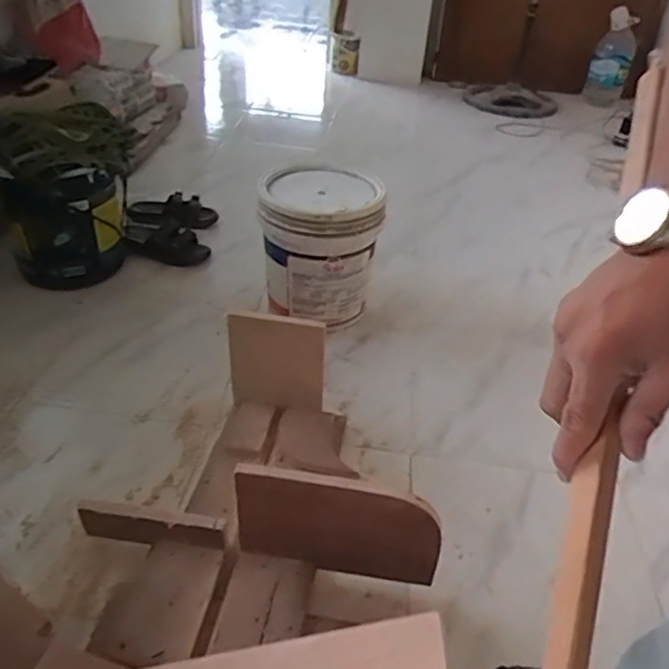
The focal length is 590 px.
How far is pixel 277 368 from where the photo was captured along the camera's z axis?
1174 millimetres

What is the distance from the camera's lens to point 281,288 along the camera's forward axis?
139.0cm

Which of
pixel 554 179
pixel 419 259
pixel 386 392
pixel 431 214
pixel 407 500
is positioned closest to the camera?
pixel 407 500

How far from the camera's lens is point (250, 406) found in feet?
3.825

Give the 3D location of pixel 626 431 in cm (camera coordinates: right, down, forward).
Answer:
(17.7, 5.9, 36.1)

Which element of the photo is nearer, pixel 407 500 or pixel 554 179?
pixel 407 500

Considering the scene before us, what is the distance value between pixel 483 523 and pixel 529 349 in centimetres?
55.5

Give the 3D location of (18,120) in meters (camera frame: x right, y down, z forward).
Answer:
(-0.695, -0.472, 1.307)

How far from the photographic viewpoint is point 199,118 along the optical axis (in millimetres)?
2526

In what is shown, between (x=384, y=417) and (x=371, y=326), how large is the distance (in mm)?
310

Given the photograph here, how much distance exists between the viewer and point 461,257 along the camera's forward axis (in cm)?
181.1

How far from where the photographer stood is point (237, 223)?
5.878 ft

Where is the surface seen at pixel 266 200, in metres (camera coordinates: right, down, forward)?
(-0.151, -0.300, 1.327)

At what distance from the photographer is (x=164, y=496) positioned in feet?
3.426

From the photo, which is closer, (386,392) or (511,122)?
(386,392)

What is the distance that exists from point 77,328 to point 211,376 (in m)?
0.349

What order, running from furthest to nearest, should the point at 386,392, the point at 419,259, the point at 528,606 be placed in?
the point at 419,259, the point at 386,392, the point at 528,606

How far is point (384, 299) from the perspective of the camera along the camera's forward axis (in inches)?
62.20

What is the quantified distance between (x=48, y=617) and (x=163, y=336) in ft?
2.154

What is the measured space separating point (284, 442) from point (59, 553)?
417 millimetres

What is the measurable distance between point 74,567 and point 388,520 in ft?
1.625

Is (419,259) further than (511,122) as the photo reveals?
No

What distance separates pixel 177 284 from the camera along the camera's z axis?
5.115 ft
